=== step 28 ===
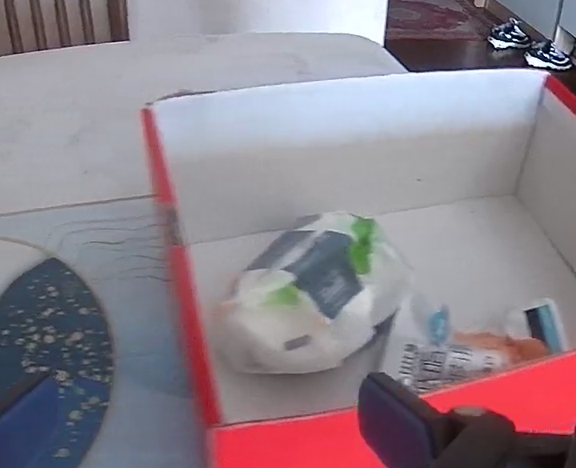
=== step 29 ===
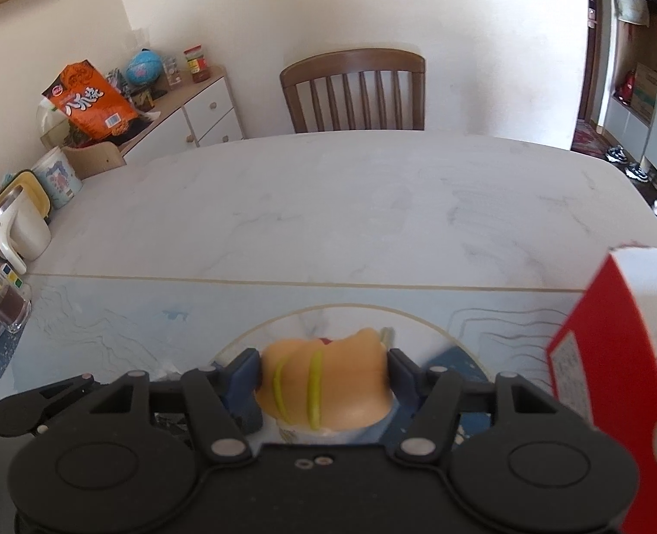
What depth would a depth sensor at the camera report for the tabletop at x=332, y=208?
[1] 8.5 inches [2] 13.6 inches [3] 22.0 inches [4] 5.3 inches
[2]
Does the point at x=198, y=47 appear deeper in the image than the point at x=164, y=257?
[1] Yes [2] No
[1]
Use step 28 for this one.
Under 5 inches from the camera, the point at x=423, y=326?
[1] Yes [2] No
[2]
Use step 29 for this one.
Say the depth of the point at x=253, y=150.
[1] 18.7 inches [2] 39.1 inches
[1]
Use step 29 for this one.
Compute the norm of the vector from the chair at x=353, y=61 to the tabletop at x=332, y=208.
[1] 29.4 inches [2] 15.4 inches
[1]
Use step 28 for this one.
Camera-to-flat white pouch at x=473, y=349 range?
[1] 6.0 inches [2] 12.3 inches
[2]
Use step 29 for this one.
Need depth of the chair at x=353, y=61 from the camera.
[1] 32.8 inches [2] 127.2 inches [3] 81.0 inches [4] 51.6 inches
[1]
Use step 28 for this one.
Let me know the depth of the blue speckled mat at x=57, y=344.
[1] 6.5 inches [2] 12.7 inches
[2]
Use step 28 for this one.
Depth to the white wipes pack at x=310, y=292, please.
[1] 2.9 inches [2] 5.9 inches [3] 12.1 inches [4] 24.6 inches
[3]
